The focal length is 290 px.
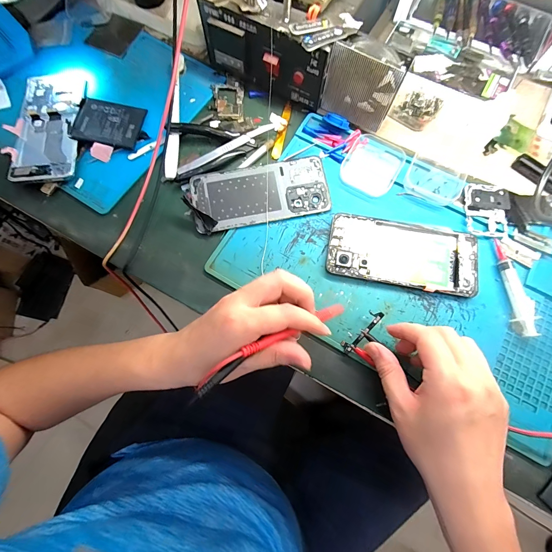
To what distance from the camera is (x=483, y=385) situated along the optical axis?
8.45 inches

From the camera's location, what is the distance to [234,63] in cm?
35.5

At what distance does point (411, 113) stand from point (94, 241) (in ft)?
1.37

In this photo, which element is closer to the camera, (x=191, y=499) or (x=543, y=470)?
(x=543, y=470)

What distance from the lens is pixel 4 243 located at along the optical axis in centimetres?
92.6

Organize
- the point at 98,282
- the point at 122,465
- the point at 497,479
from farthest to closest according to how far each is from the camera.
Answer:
the point at 98,282 → the point at 122,465 → the point at 497,479

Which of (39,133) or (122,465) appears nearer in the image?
(39,133)

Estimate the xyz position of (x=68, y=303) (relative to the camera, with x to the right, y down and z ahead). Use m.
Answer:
(-0.760, 0.101, 1.057)

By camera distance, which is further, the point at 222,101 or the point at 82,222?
the point at 222,101

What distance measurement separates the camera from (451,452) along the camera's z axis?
7.99 inches

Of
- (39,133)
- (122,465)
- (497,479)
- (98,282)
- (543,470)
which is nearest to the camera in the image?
(497,479)

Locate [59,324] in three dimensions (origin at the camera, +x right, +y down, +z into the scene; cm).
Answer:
(-78.0, 17.4, 104.0)

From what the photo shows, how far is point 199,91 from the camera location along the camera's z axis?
1.257 feet

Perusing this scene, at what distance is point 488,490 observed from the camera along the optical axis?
0.656 ft

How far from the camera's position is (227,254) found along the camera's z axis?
321mm

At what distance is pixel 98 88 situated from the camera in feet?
1.24

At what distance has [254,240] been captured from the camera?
327 mm

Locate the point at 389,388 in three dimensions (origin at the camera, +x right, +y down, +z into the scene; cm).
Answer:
(9.7, 9.6, 24.6)

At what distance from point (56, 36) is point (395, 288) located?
56.4cm

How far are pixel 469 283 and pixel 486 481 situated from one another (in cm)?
17.8

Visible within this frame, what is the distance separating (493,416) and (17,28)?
26.73 inches

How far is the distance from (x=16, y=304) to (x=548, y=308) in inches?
55.25

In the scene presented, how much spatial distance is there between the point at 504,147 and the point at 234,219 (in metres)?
0.35
